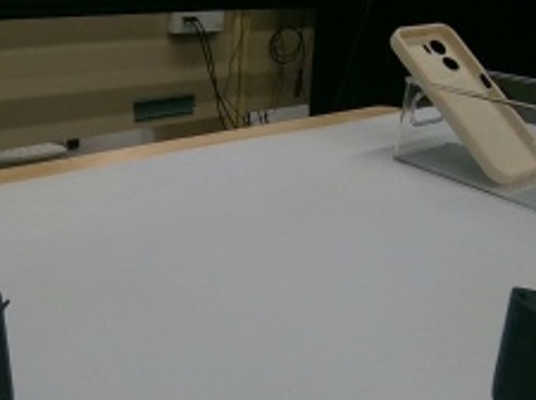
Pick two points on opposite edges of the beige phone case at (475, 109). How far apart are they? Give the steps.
True size ≈ 17.3 cm
Endpoints: (411, 27), (530, 179)
Apparent size = √((530 − 411)² + (179 − 27)²) = 193 px
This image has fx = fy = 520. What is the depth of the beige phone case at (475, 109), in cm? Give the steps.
Distance = focal length × true size ÷ apparent size = 520 × 17.3 ÷ 193 = 46.6 cm
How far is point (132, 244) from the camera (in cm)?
33.9
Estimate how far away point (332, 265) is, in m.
0.316
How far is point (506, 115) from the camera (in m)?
0.463
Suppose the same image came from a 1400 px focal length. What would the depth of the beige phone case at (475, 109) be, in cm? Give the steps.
Distance = focal length × true size ÷ apparent size = 1400 × 17.3 ÷ 193 = 125.5 cm
